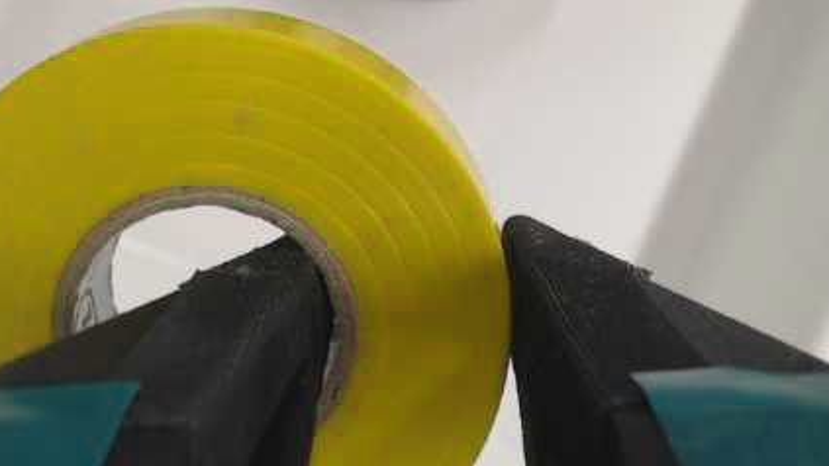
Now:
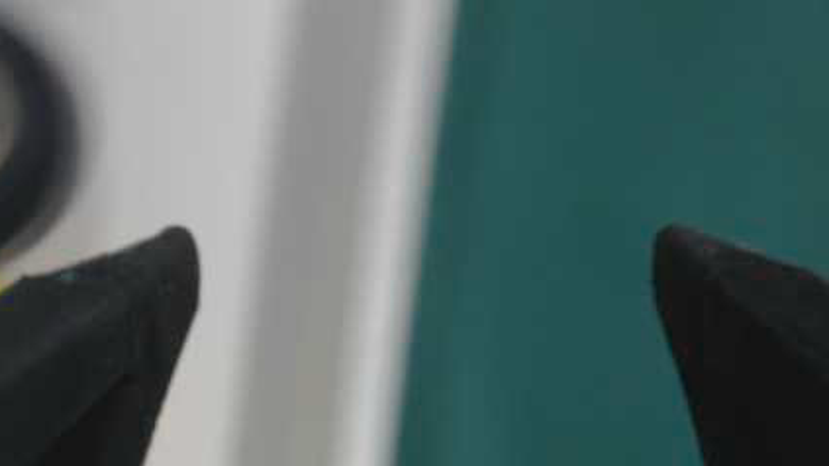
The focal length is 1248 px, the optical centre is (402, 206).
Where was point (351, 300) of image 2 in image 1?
out of view
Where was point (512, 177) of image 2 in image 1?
out of view
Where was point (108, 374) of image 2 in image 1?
on the gripper
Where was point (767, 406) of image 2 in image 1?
on the gripper
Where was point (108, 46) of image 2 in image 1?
out of view
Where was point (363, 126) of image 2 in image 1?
out of view
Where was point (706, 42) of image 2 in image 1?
out of view
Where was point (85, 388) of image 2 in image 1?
on the gripper
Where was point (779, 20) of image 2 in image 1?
out of view
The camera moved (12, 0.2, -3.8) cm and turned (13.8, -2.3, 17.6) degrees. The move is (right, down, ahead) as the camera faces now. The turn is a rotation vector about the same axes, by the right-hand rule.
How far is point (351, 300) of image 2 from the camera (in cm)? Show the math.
In image 1: out of view, so can't triangulate
Estimated depth ≈ 29.4 cm
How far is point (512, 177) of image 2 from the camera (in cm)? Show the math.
In image 1: out of view, so can't triangulate
Estimated depth ≈ 32.6 cm
